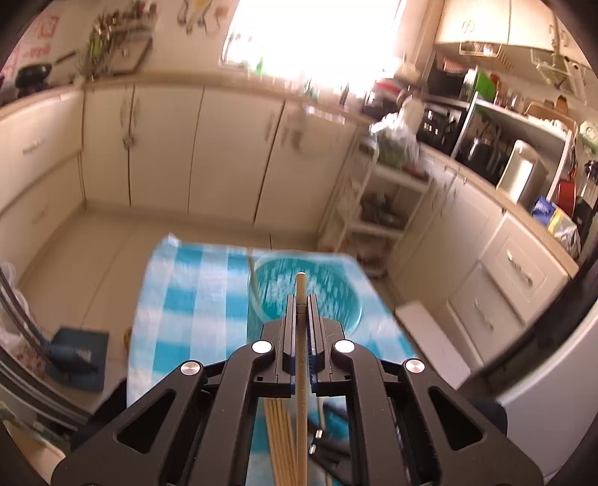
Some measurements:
distant one of point x=213, y=257, the open teal basket at x=333, y=296	Point x=213, y=257
